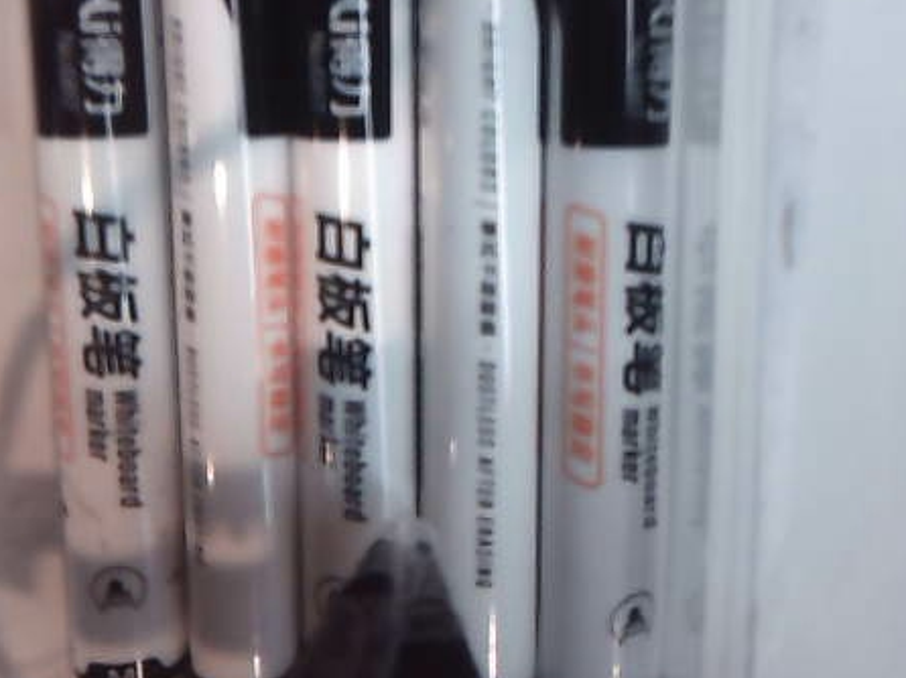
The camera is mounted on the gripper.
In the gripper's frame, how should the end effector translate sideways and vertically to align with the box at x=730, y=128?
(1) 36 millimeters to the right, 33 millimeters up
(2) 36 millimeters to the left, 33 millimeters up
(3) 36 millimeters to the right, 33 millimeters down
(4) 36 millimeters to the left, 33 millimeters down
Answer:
(1)
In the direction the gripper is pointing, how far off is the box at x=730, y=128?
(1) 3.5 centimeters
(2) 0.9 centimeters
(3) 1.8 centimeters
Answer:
(1)
